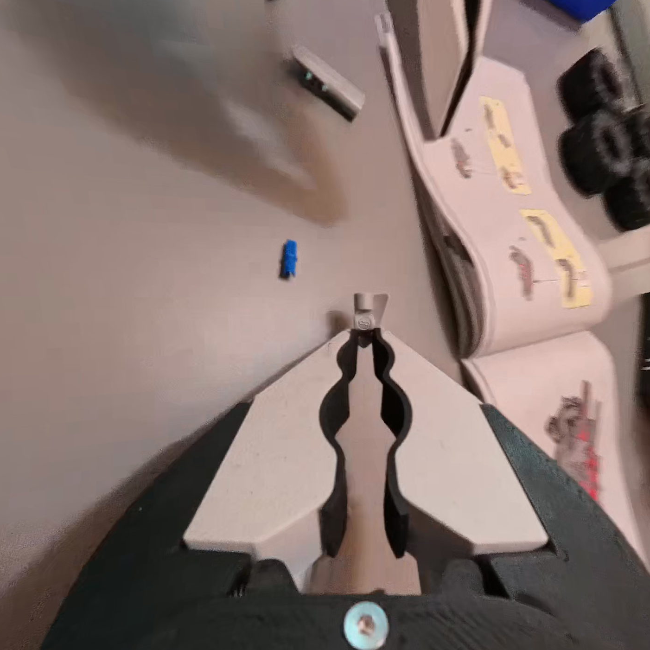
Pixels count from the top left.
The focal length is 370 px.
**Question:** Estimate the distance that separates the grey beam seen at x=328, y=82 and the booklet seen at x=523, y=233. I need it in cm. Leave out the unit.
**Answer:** 12.9

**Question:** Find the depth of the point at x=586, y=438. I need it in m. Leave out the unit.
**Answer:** 0.213

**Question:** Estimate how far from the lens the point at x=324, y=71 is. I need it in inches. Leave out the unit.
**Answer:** 7.3

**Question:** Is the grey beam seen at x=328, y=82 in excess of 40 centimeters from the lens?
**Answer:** No.

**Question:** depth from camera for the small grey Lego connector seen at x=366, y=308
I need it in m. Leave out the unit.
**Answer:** 0.146

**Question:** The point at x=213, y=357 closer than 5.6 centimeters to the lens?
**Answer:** No.

